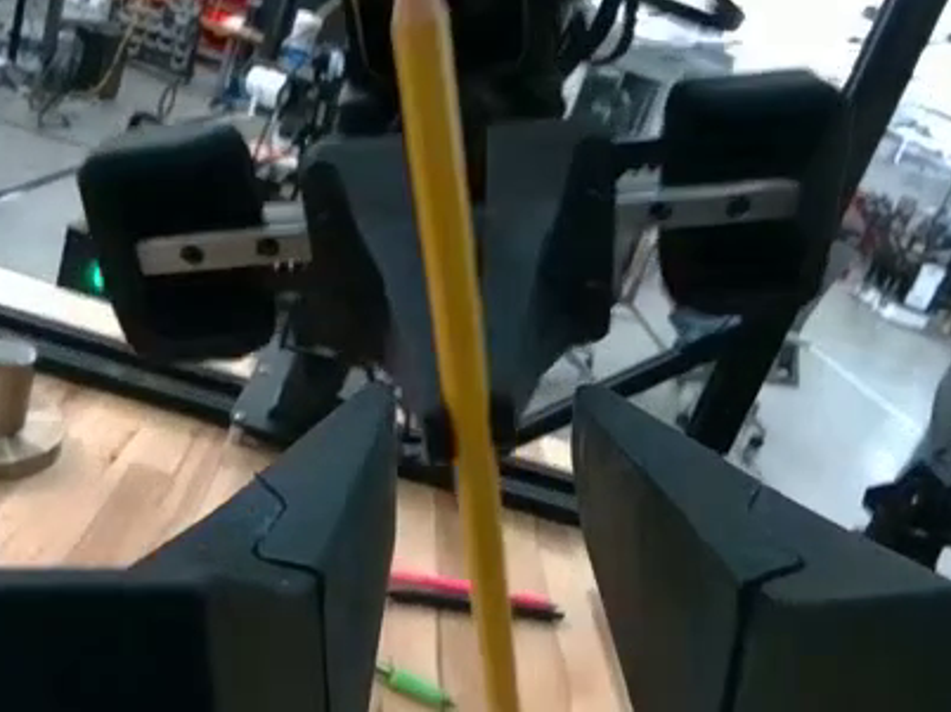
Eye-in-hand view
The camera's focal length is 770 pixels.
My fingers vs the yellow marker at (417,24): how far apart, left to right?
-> left: 1.1 cm
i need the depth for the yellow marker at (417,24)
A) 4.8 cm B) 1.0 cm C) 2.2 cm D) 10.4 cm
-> D
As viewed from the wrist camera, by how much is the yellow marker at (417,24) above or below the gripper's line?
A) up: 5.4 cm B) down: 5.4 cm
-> A
